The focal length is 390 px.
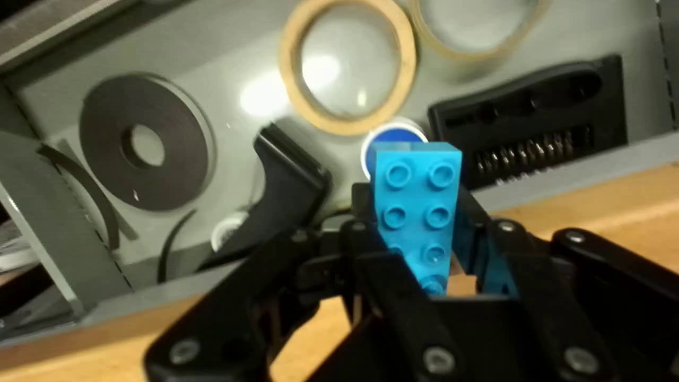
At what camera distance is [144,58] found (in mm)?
324

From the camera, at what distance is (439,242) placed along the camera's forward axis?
15.6 cm

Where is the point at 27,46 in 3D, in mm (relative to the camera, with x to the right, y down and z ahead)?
(-220, -103, 273)

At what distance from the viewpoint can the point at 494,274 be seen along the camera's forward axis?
0.11 metres

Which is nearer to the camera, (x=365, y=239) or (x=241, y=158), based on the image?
(x=365, y=239)

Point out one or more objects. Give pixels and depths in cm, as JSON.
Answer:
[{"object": "bare drawer floor", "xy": [234, 53], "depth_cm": 31.2}, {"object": "bright blue LEGO block", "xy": [419, 205], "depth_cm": 15.2}]

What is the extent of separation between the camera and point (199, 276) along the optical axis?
0.29 metres

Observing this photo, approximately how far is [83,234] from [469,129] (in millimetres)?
360

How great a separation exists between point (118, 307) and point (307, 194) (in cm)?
16.9

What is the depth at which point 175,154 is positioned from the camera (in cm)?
33.9

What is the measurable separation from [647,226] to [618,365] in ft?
0.41

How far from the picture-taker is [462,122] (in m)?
0.29

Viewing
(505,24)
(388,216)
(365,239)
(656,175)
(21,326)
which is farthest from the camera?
(21,326)

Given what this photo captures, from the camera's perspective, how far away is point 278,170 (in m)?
0.30

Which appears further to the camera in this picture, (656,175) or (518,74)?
(518,74)

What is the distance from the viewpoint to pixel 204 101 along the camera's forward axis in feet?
1.07

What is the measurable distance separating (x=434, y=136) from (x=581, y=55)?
0.12 m

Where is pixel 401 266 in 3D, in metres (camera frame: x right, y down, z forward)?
(0.015, 0.019, 0.098)
